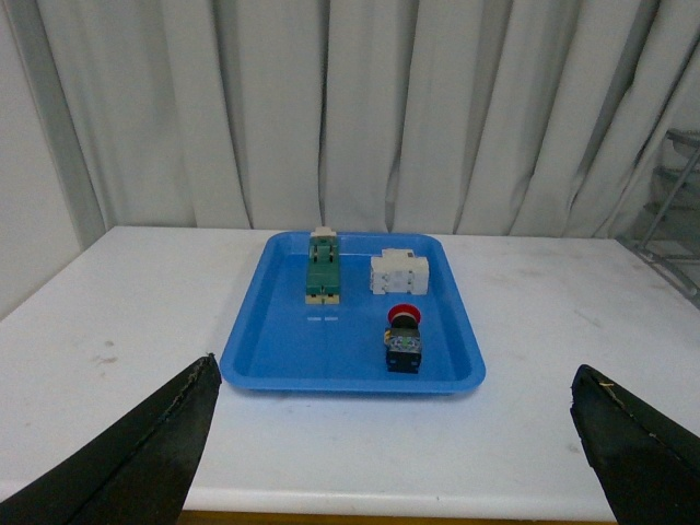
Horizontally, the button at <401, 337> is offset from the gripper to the right.
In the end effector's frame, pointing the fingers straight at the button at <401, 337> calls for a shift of 48 mm to the right and 229 mm down.
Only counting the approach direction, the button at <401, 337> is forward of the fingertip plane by 292 mm.
